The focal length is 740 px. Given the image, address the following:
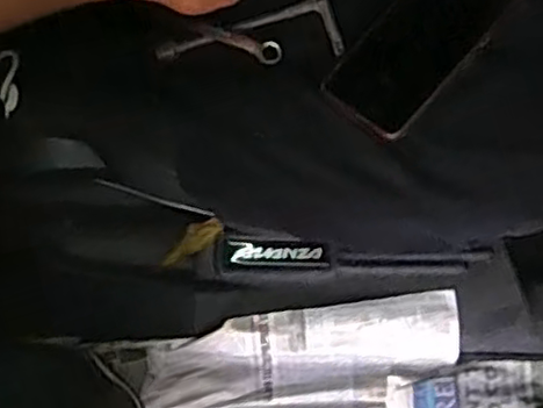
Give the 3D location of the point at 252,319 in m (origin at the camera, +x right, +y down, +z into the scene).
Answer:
(-0.020, 0.119, 0.781)

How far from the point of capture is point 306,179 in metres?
0.56

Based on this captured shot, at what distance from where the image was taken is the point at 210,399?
0.82 meters

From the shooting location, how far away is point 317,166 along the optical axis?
1.800 feet

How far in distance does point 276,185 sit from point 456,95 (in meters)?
0.15

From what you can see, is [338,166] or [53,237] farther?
[53,237]

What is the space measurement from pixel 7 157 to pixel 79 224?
18.1 centimetres

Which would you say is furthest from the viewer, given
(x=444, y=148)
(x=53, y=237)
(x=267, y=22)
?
(x=53, y=237)

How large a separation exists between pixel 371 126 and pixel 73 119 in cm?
25.7

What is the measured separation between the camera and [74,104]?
24.74 inches

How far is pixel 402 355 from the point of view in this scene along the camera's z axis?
809 millimetres

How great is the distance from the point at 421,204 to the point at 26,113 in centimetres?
33.7

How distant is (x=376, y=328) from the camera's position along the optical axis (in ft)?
2.59

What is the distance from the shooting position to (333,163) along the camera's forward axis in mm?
541

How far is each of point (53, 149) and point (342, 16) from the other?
26.4 centimetres

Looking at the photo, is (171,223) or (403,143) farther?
(171,223)

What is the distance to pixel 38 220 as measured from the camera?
29.55 inches

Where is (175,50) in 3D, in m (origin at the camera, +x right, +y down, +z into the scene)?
(-0.081, -0.131, 0.624)

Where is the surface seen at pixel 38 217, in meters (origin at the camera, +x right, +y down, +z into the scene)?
(-0.230, 0.013, 0.741)

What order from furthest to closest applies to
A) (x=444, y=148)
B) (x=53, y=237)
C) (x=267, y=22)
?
1. (x=53, y=237)
2. (x=267, y=22)
3. (x=444, y=148)

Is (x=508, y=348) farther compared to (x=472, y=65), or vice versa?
(x=508, y=348)

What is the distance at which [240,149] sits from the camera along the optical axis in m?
0.58

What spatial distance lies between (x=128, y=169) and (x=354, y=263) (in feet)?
0.97
